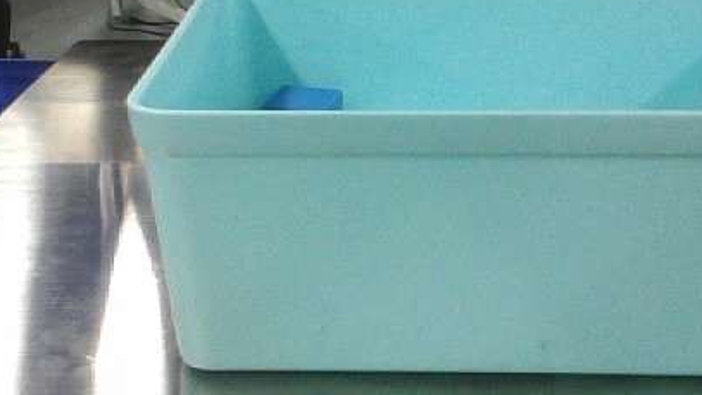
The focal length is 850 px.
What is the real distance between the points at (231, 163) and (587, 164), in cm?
10.7
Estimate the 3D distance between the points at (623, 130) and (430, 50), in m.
0.239
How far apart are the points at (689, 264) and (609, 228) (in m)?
0.030
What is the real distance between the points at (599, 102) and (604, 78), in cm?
1.4
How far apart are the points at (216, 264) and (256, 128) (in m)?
0.051
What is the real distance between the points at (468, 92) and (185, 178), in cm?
26.1
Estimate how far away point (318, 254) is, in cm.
27.3
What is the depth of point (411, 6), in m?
0.471
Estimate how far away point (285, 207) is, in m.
0.265
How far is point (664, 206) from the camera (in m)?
0.263
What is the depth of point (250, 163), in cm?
25.7
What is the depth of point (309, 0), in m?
0.473
